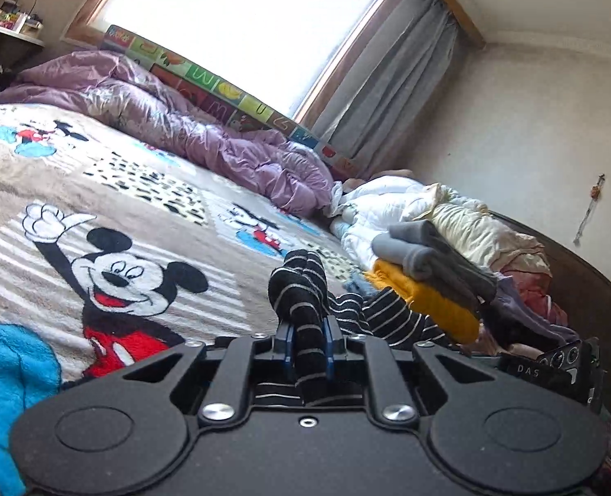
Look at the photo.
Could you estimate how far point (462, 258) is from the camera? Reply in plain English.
501 mm or so.
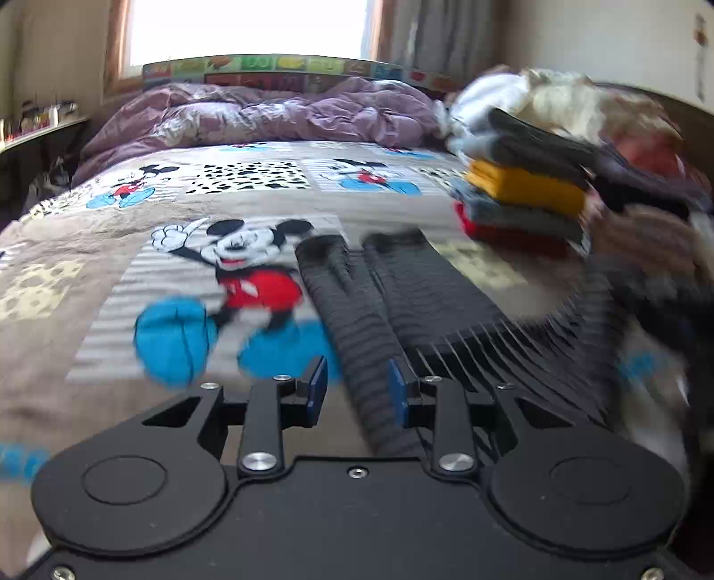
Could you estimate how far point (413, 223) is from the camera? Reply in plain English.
553 mm or so.
